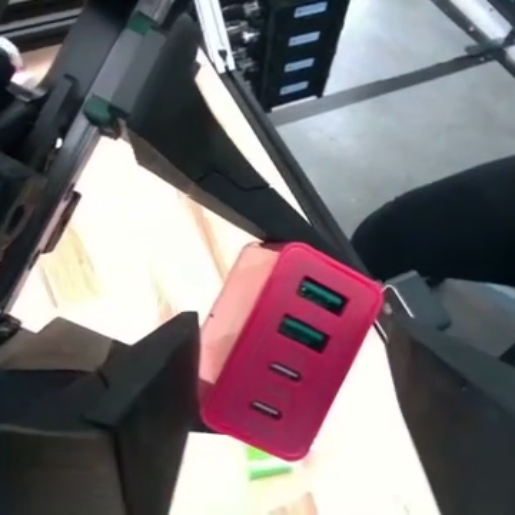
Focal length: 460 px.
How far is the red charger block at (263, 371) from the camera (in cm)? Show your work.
Actual size ≈ 4.6 cm
Endpoints: (231, 435), (322, 255)
Size in the image = √((322 - 231)² + (435 - 255)²) = 202 px
Depth = focal length × actual size / size in the image = 460 × 4.6 / 202 = 10.5 cm
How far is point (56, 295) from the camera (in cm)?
35.9
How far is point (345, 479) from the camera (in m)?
0.309
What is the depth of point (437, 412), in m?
0.084
